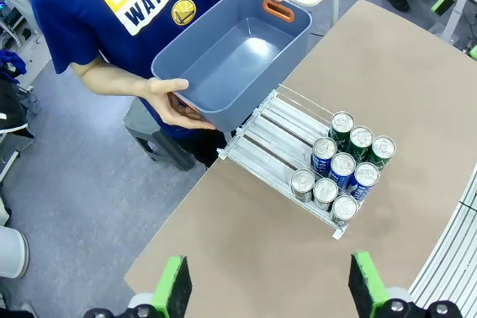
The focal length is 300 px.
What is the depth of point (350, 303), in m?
0.646
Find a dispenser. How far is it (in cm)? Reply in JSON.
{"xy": [271, 137], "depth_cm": 80.3}
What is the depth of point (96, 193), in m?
1.811
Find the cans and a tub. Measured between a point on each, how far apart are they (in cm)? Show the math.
Cans: at (342, 169), depth ≈ 60.7 cm
Tub: at (231, 50), depth ≈ 62.8 cm
Difference across the image ≈ 34.9 cm
Depth difference = 62.8 − 60.7 = 2.1 cm
Total distance = √(difference across the image² + depth difference²) = √(34.9² + 2.1²) = 35.0 cm
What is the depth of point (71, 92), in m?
2.171
